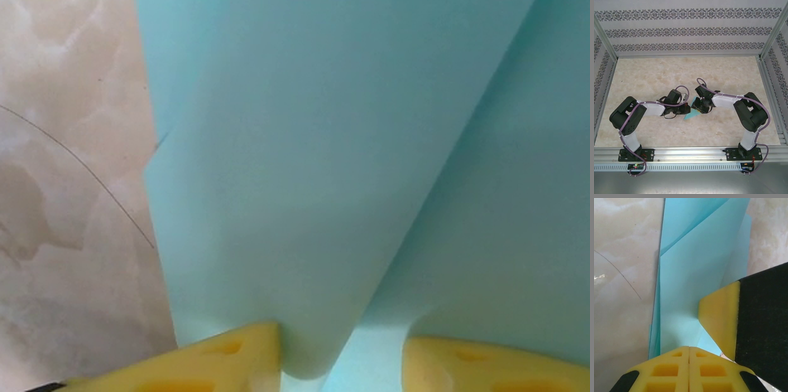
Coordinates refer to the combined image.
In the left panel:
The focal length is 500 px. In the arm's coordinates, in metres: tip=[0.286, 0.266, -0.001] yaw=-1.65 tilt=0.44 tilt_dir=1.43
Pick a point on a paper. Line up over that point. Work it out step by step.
Paper: at (452, 77)
Where the gripper would land: (355, 345)
Error right in the image ≈ 0.014 m
Error up in the image ≈ 0.053 m
Image right, in the arm's axes = (cos(yaw), sin(yaw)) = (cos(-1.65), sin(-1.65)) = (-0.079, -0.997)
Image up, in the arm's axes = (-sin(yaw), cos(yaw)) = (0.997, -0.079)
Move = error right · image right + error up · image up = 0.014 · (-0.079, -0.997) + 0.053 · (0.997, -0.079) = (0.052, -0.018) m
New position = tip + move = (0.286, 0.266) + (0.052, -0.018) = (0.338, 0.248) m
Length of the move = √(0.052² + (-0.018)²) = 0.055 m
Lined up before the move (within 0.02 m)? 0.055 ≥ 0.02, so no
